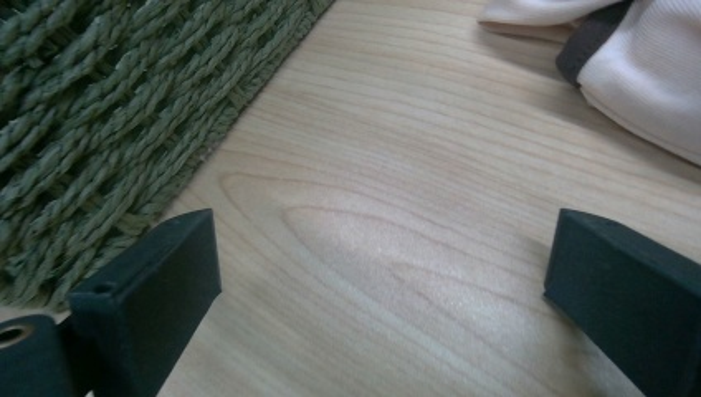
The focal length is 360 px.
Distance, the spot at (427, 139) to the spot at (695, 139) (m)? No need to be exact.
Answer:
0.07
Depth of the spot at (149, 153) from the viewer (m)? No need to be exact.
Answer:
0.11
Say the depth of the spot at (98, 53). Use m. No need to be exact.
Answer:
0.09
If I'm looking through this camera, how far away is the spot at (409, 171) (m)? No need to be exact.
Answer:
0.12
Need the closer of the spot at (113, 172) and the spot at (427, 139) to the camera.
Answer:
spot at (113, 172)
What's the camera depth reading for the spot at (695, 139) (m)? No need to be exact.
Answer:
0.10
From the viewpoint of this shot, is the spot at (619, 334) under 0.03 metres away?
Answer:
nope
